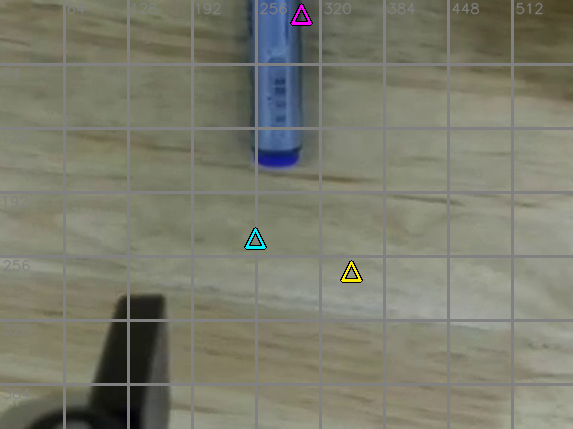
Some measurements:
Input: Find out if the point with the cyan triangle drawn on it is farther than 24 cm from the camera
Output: yes
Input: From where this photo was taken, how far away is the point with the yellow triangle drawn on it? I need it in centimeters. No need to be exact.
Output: 39 cm
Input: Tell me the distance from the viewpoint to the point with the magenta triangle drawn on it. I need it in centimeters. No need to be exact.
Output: 35 cm
